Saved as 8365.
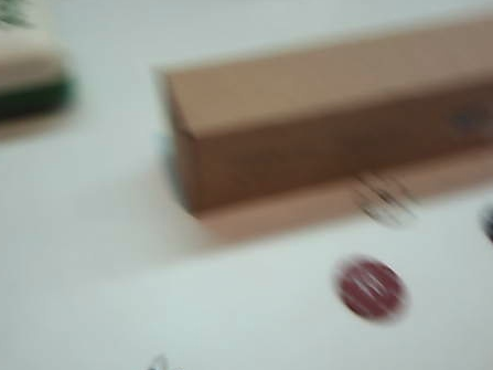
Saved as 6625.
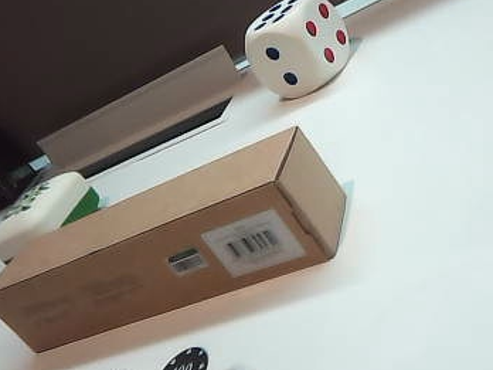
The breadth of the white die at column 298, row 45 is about 11.0cm.
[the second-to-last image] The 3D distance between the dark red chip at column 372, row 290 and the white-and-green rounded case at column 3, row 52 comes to 28.7cm.
